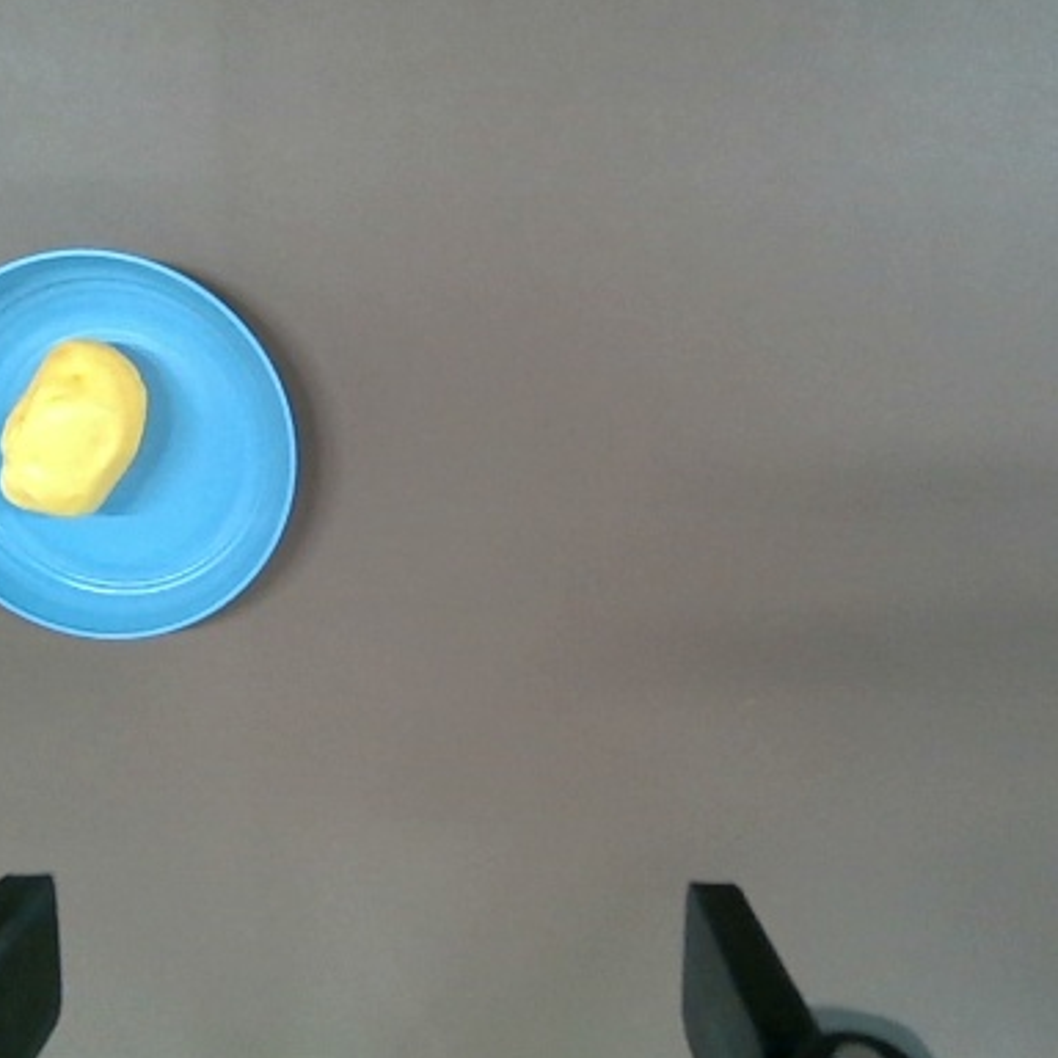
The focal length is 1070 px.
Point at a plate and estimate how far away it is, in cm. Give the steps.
Position in the image: (191, 524)
Endpoints: (99, 252), (99, 637)
Size in the image = 637 − 252 = 385 px
Actual size ≈ 19.8 cm
Distance = focal length × actual size ÷ size in the image = 1070 × 19.8 ÷ 385 = 55.0 cm
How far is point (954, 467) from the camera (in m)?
0.55
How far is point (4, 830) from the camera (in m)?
0.61
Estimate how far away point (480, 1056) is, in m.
0.64
